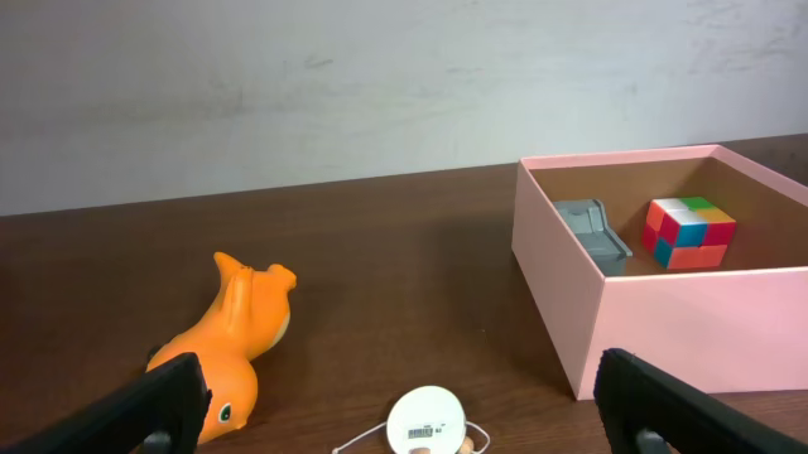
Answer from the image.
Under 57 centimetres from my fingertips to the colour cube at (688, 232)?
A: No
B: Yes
B

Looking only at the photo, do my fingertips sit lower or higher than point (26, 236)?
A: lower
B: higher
A

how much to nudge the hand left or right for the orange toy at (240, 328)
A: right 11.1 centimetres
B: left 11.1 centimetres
B

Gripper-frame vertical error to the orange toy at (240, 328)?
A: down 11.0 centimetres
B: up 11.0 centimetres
A

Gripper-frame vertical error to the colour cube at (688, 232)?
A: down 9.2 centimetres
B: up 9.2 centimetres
A

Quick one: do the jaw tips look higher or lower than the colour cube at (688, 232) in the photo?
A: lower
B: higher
A

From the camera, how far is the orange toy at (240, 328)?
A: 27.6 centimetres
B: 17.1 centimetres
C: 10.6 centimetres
A

